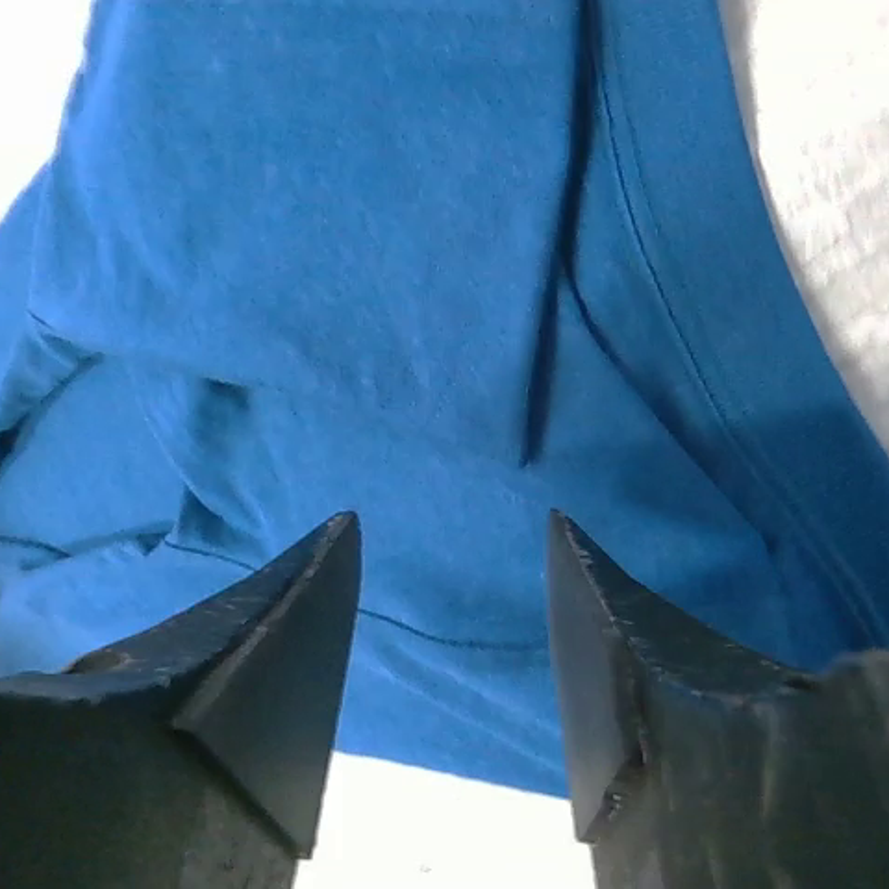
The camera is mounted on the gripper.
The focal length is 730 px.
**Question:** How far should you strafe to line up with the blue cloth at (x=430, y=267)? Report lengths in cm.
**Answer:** 0.6 centimetres left

